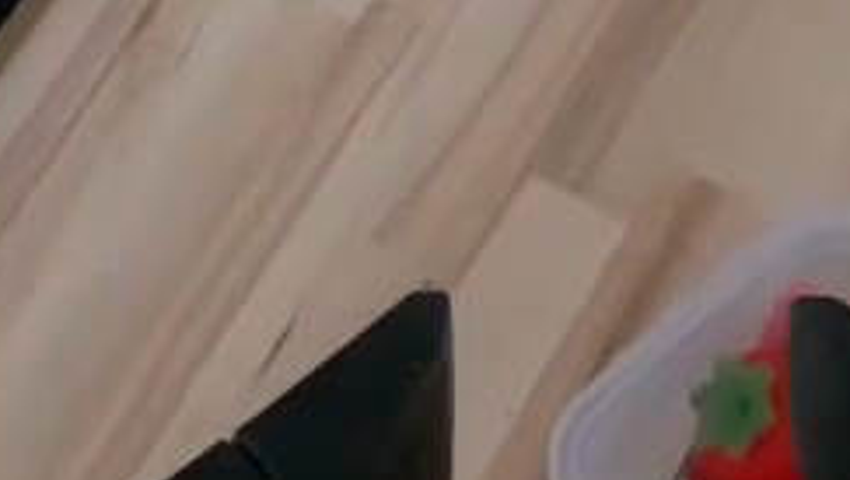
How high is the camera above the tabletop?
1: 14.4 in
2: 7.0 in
1
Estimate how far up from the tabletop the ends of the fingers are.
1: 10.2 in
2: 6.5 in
1
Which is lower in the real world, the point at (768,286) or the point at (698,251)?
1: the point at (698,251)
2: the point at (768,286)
1
